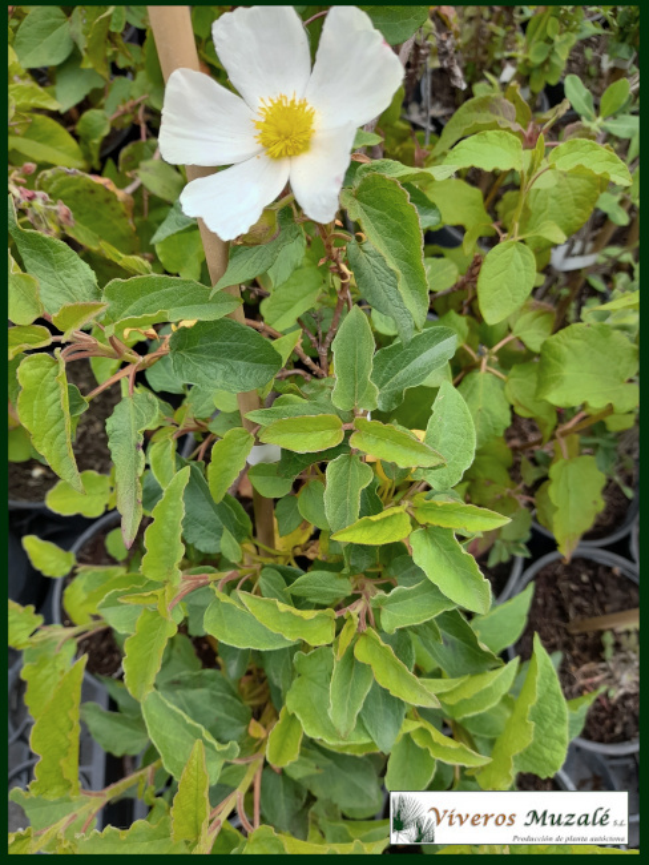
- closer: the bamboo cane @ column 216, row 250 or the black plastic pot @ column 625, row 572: The bamboo cane
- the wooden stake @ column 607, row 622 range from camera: 0.47 metres
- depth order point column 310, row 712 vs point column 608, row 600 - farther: Point column 608, row 600
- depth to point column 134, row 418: 0.27 metres
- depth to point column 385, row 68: 0.24 metres
